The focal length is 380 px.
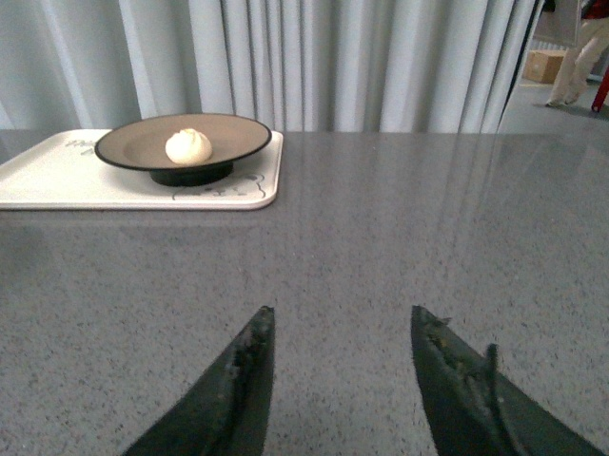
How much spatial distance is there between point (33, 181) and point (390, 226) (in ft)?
1.534

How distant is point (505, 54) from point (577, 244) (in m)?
0.399

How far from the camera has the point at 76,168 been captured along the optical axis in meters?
0.540

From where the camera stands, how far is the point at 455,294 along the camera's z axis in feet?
1.051

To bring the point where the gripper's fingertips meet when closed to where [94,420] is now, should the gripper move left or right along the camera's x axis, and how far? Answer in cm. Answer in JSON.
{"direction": "left", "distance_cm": 13.1}

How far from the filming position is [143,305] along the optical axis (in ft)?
1.001

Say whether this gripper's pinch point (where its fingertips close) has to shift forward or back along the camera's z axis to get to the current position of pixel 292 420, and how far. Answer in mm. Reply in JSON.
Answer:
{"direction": "forward", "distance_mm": 121}

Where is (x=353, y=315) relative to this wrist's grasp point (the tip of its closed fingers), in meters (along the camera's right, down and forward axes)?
(0.030, 0.043, 0.197)

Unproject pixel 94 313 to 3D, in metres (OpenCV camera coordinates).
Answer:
(-0.166, 0.064, 0.296)

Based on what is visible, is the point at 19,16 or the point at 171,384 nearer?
the point at 171,384

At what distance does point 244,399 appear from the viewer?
6.9 cm

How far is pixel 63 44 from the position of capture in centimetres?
61.7

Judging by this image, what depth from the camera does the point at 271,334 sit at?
9.0 centimetres

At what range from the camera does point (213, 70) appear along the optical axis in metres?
0.641

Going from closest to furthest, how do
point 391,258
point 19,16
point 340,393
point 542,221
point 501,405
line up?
1. point 501,405
2. point 340,393
3. point 391,258
4. point 542,221
5. point 19,16

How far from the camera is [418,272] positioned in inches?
13.60

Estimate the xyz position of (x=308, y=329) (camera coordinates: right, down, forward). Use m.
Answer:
(0.003, 0.072, 0.284)

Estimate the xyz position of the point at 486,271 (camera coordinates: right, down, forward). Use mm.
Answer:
(168, 36, 348)

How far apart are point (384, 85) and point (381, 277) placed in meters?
0.465

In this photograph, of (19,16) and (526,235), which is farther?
(19,16)

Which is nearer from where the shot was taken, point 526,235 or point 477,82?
point 526,235

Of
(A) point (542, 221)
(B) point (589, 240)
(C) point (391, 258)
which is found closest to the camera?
(C) point (391, 258)

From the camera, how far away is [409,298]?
315mm

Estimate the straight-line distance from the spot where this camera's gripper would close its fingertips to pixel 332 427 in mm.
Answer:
149

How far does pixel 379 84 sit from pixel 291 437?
0.629 m

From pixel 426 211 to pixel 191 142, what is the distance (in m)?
0.299

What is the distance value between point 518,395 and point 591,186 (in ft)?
1.875
